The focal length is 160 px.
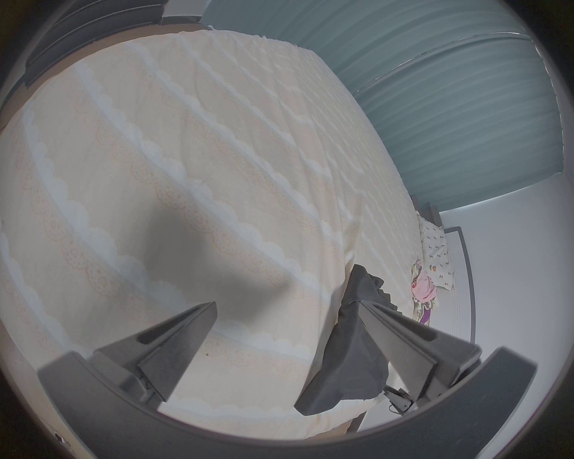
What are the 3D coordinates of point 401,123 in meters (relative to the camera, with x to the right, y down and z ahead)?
(1.008, -0.925, 0.985)

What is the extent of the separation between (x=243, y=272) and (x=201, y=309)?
5.4cm

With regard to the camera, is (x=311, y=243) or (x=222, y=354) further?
(x=311, y=243)

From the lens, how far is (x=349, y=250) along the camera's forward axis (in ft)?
0.766

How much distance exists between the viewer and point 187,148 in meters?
0.115

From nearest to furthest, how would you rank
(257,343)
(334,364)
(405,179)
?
(257,343) < (334,364) < (405,179)

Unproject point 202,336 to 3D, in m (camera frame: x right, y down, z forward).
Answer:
(-0.047, 0.060, 0.070)

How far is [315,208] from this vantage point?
20.4 cm

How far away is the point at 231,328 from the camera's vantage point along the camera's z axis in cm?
10.8

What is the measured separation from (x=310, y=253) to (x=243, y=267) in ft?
0.277

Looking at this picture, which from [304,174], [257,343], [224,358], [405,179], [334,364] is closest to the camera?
[224,358]

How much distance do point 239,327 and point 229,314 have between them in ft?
0.047

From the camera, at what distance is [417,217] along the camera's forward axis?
126.1 centimetres

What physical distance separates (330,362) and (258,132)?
0.288 m

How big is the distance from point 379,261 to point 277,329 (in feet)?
0.982

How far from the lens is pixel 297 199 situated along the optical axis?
18.7 cm

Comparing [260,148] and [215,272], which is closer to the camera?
[215,272]

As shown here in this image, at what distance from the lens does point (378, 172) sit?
1.703ft

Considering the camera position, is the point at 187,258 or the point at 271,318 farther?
the point at 271,318

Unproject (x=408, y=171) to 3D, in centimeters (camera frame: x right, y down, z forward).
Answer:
(127.7, -60.8, 129.6)

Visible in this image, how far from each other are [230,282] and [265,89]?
287 millimetres

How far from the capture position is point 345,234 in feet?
0.789

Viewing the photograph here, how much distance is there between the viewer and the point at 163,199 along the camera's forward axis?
9.7cm
